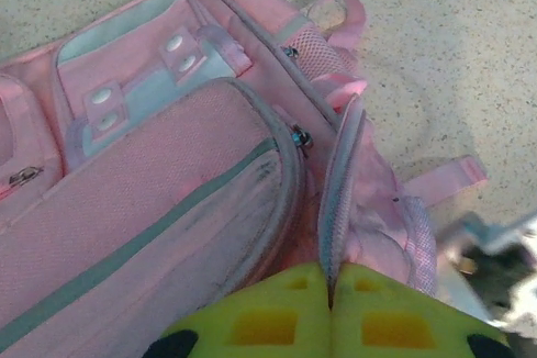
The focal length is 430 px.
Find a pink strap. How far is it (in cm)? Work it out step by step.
Position in the image: (458, 175)
Edges: (438, 167), (452, 195)
Span in pixels = √((452 − 438)² + (195 − 167)²) = 31 px
True span ≈ 2.6 cm
Distance from the camera = focal length × true span / span in pixels = 430 × 2.6 / 31 = 36.1 cm
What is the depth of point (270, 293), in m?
0.075
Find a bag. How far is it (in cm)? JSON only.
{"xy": [175, 153], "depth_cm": 26.6}
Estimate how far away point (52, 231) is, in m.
0.251
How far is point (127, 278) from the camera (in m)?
0.227
